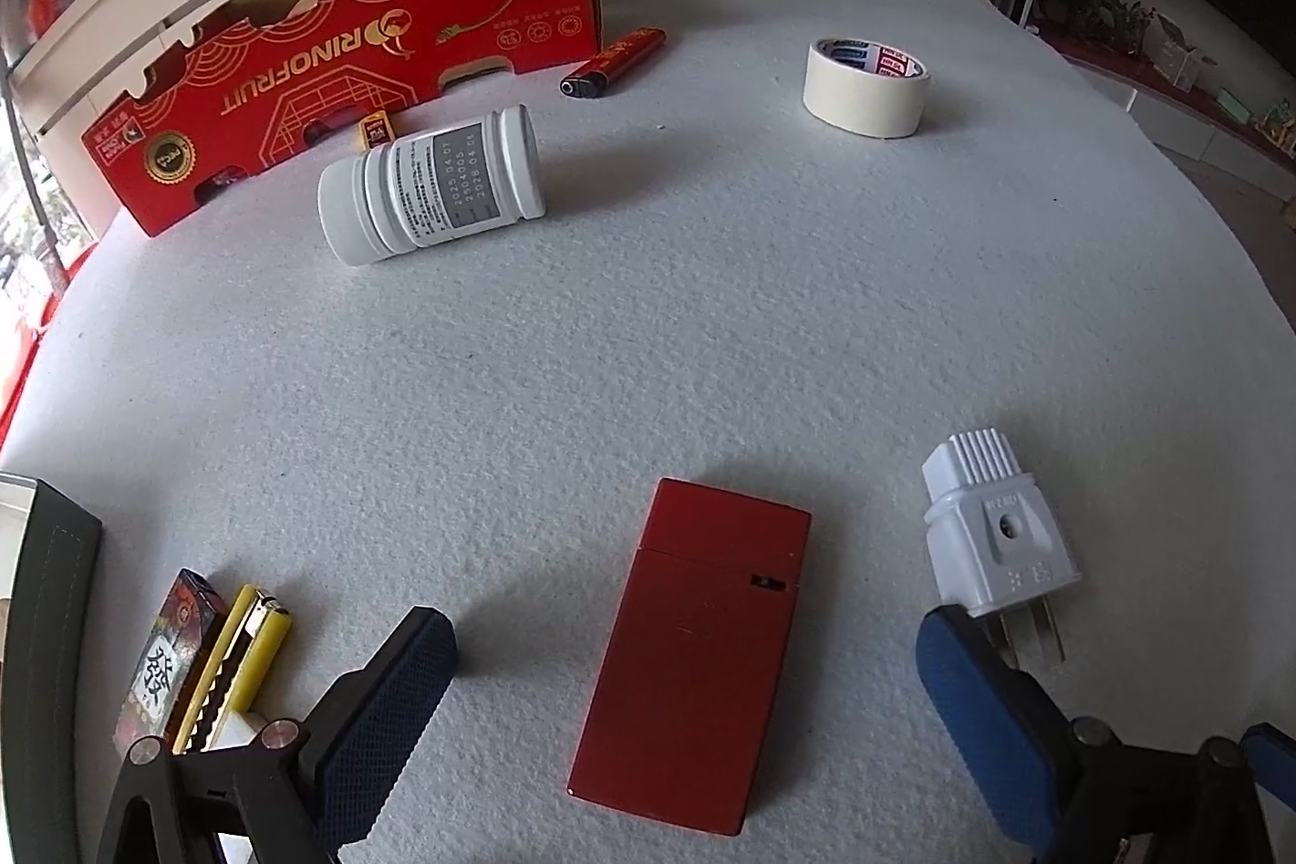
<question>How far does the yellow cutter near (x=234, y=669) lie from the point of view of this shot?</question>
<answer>Around 9.9 centimeters</answer>
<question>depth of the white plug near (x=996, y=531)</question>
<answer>Around 10.5 centimeters</answer>
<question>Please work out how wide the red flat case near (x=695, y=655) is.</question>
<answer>Around 3.4 centimeters</answer>
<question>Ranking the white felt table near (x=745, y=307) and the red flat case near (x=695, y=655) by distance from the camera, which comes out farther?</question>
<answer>The white felt table</answer>
